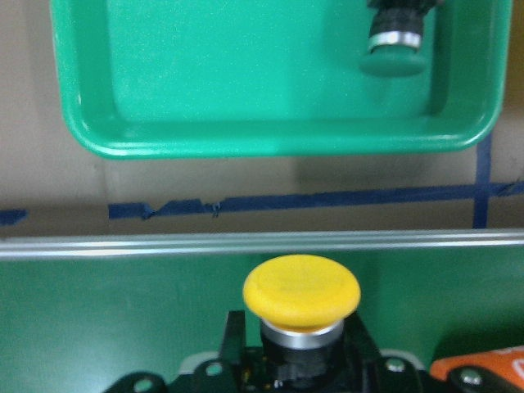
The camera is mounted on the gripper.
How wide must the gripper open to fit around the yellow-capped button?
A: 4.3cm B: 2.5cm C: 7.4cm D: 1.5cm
A: 4.3cm
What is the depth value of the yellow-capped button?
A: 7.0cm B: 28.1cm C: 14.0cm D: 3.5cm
C: 14.0cm
